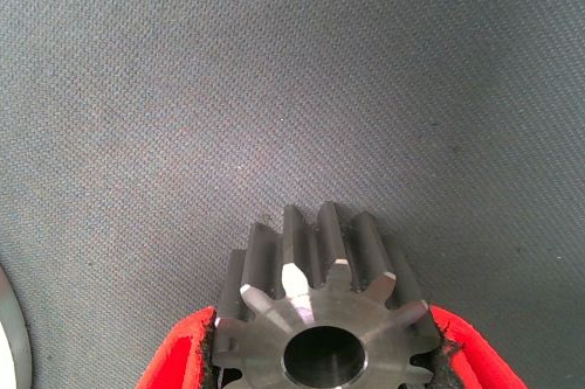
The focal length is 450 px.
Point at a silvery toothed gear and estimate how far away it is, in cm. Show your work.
Position in the image: (323, 320)
Endpoints: (217, 308), (437, 331)
Apparent span = √((437 - 217)² + (331 - 308)²) = 221 px
Actual span ≈ 3.9 cm
Distance from the camera = focal length × actual span / apparent span = 450 × 3.9 / 221 = 7.9 cm
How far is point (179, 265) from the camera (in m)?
0.100
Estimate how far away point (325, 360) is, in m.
0.086
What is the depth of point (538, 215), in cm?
9.5
